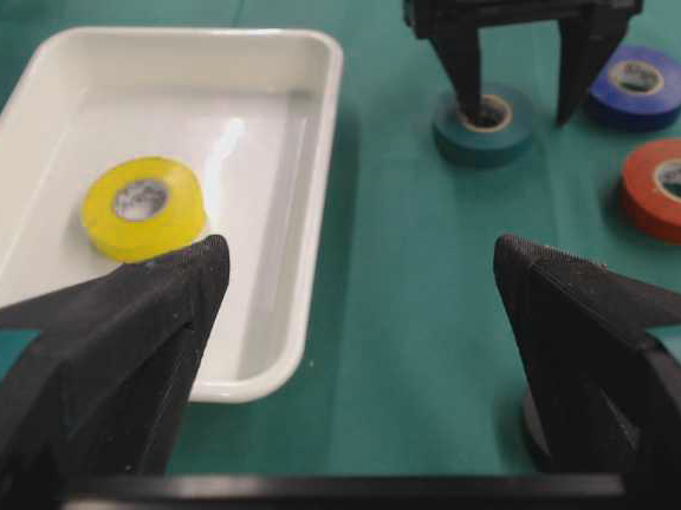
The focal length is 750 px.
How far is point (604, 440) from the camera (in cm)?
12.6
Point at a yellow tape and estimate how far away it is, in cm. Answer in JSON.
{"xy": [142, 211], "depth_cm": 47.7}
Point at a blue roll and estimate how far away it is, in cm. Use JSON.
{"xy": [639, 93], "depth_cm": 53.2}
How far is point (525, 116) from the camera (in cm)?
52.1
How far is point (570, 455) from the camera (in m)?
0.126
